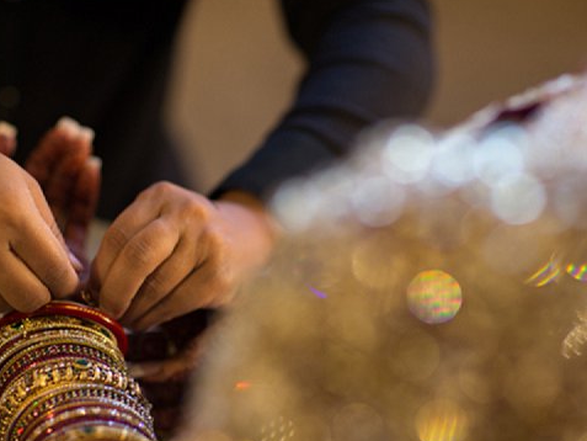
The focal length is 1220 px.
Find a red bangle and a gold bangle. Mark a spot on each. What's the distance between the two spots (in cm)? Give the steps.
Red bangle: at (71, 313), depth ~ 59.8 cm
Gold bangle: at (55, 398), depth ~ 55.0 cm
Difference in the image plane ~ 3.5 cm
Depth difference = 59.8 - 55.0 = 4.8 cm
Total distance = sqrt(difference in the image plane**2 + depth difference**2) = sqrt(3.5**2 + 4.8**2) = 5.9 cm
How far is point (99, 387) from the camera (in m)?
0.56
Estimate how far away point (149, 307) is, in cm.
64.9
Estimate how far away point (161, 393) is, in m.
0.65
